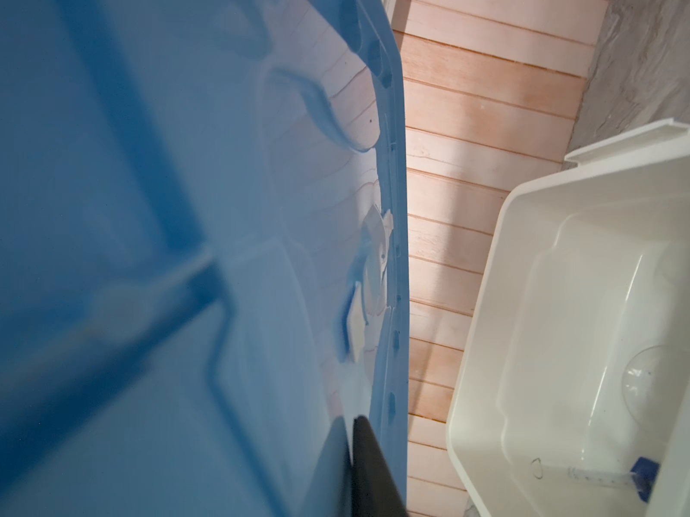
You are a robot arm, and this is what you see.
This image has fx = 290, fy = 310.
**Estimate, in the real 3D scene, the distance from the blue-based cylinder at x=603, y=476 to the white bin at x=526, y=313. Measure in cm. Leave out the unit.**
19.2

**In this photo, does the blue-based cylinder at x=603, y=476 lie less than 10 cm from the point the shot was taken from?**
No.

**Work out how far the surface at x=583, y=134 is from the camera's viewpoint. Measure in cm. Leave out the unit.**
49.9

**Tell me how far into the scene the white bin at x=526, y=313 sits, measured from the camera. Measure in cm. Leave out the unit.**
37.7

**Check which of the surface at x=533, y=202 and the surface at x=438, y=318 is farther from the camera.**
surface at x=438, y=318

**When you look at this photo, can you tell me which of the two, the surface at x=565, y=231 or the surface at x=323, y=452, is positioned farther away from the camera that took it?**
surface at x=565, y=231

